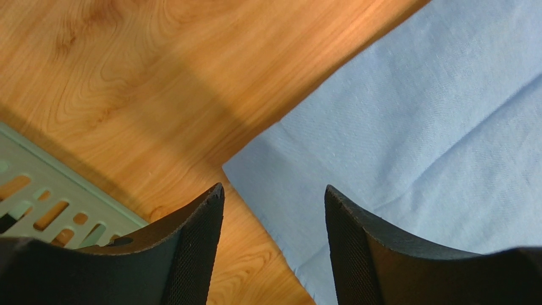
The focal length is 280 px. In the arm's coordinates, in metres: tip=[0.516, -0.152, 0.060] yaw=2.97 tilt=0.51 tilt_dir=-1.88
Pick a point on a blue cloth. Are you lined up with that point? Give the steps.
Blue cloth: at (415, 132)
Where the gripper would land: (269, 158)
Error right in the picture ≈ 0.104 m
Error up in the picture ≈ 0.017 m
Picture right, in the arm's axes = (cos(yaw), sin(yaw)) = (cos(2.97), sin(2.97)) = (-0.985, 0.171)
Picture up, in the arm's axes = (-sin(yaw), cos(yaw)) = (-0.171, -0.985)
Move = error right * picture right + error up * picture up = 0.104 * (-0.985, 0.171) + 0.017 * (-0.171, -0.985) = (-0.105, 0.001) m
Target = tip + move = (0.516, -0.152) + (-0.105, 0.001) = (0.411, -0.151) m
Length of the move = sqrt((-0.105)^2 + 0.001^2) = 0.105 m
Lined up (within 0.02 m)? 0.105 >= 0.02, so no
